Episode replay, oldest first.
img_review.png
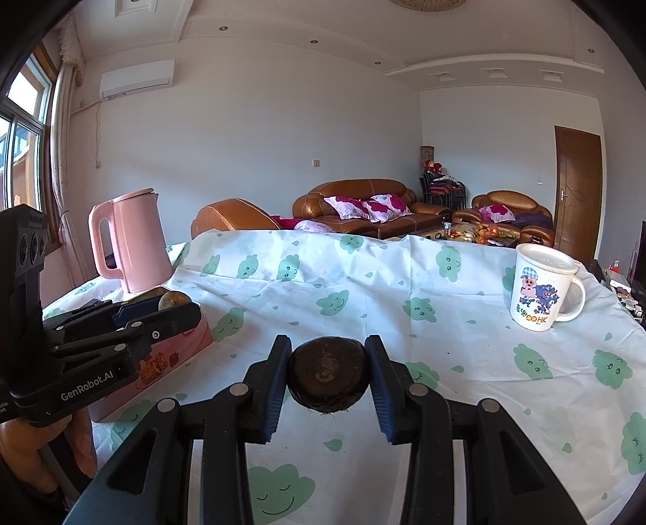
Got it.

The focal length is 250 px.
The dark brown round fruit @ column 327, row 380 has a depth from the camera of 9.6 centimetres.
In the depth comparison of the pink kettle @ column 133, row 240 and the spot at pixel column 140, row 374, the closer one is the spot at pixel column 140, row 374.
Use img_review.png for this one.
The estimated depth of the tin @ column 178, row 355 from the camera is 23.5 centimetres.
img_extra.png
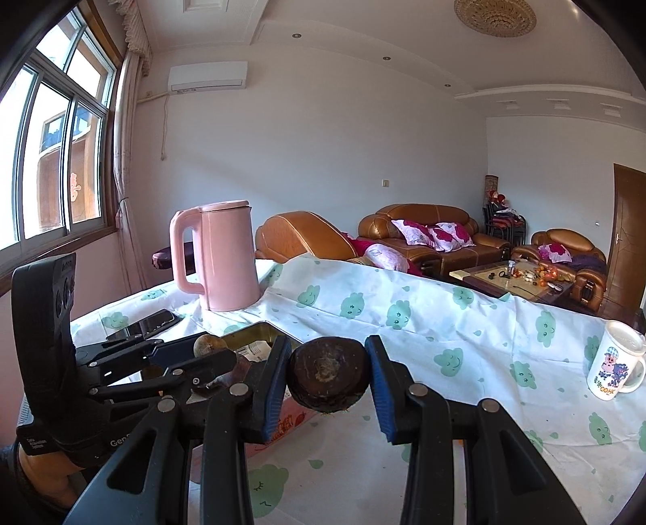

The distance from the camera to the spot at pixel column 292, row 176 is 241.6 centimetres.
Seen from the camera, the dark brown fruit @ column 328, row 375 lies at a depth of 9.7 centimetres.
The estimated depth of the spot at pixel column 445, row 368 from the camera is 30.4 centimetres.
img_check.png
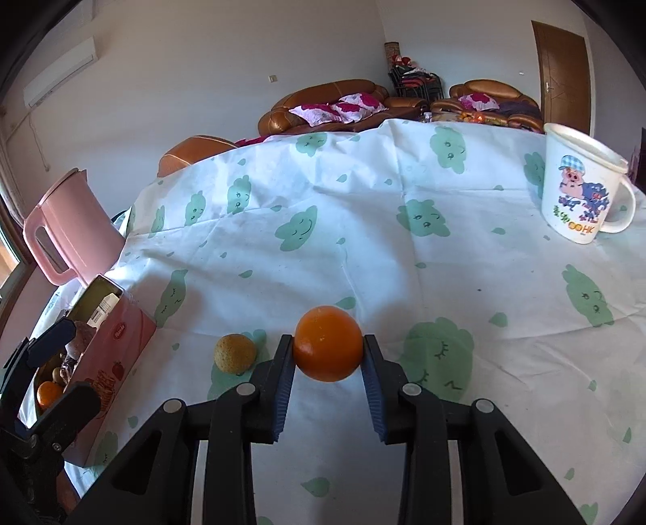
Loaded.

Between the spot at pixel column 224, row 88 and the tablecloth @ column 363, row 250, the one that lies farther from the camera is the spot at pixel column 224, row 88.
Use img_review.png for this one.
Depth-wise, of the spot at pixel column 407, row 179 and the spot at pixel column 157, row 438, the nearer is the spot at pixel column 157, row 438.
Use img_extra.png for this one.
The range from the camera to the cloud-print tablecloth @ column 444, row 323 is 39.2 centimetres.
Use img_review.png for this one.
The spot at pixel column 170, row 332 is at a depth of 13.0 centimetres.
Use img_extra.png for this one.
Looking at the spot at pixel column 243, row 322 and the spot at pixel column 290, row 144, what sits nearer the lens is the spot at pixel column 243, row 322.
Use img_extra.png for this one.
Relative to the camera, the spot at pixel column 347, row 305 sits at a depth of 47.8 centimetres.
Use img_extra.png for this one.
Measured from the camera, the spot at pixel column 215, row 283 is 46.0 centimetres away.
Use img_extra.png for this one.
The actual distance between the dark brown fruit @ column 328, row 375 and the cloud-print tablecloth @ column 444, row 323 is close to 36.1 centimetres.
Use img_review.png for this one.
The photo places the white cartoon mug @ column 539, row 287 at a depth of 21.9 centimetres.
